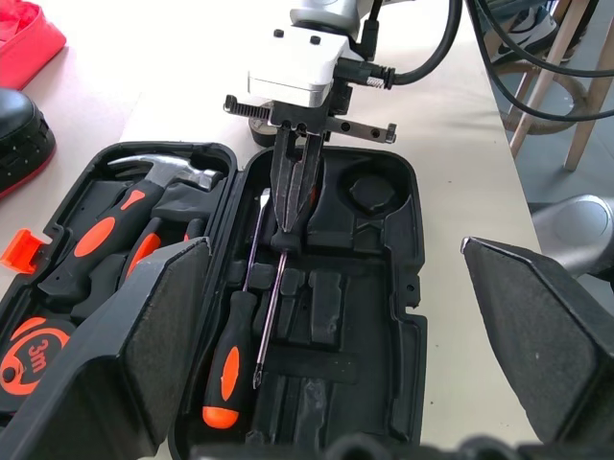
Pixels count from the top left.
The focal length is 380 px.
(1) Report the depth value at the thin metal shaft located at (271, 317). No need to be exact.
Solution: About 0.24 meters
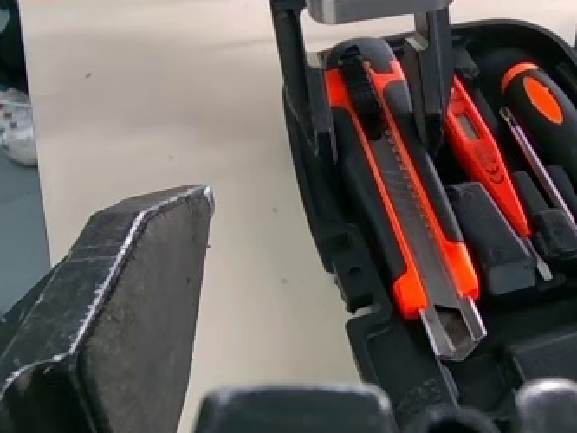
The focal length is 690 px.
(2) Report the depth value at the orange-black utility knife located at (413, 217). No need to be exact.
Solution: About 0.25 meters
